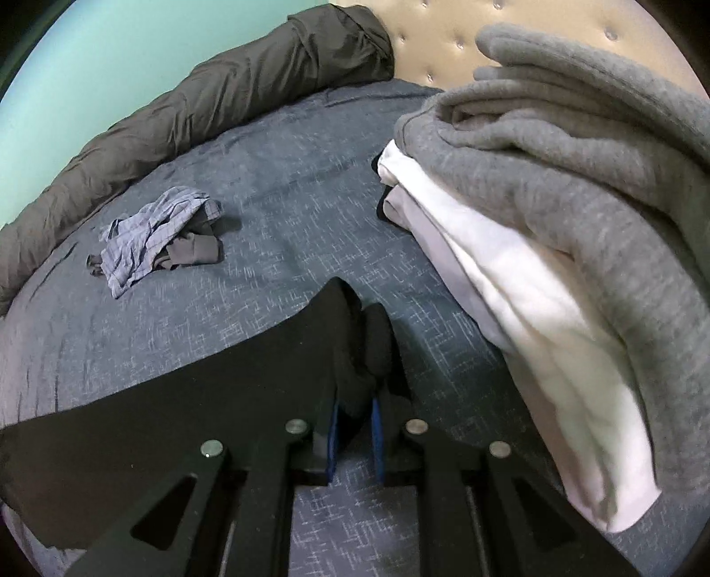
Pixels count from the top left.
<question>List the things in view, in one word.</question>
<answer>Bedding, clothes, headboard, wall, gripper</answer>
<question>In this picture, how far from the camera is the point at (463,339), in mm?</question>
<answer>183mm.</answer>
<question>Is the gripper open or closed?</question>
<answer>The gripper is open, with a gap between its fingers.</answer>
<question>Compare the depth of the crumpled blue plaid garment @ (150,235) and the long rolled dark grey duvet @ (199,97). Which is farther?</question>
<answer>The long rolled dark grey duvet.</answer>
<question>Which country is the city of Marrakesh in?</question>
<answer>Marrakesh is in Morocco.</answer>
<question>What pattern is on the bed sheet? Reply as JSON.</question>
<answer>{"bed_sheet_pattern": "short, light crosshatched lines"}</answer>
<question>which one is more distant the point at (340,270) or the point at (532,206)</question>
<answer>The point at (340,270).</answer>
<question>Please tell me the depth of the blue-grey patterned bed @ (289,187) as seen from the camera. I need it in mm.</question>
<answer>329mm.</answer>
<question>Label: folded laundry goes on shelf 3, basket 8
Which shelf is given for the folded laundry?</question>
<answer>Shelf 3</answer>
